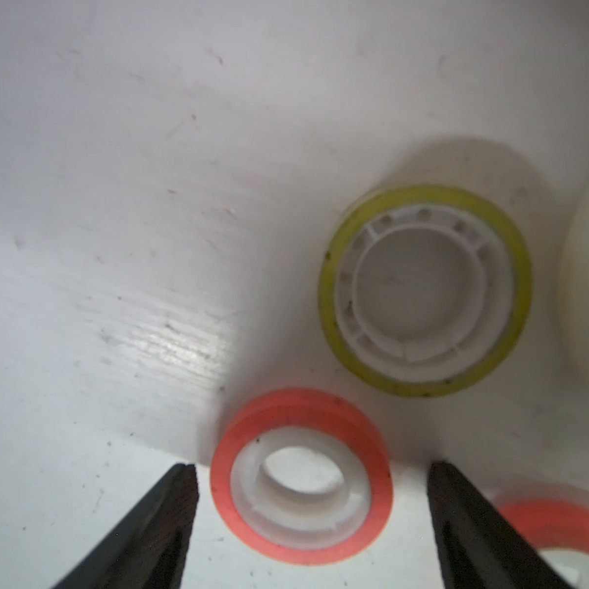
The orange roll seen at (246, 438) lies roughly 2.2cm from the fingertips.
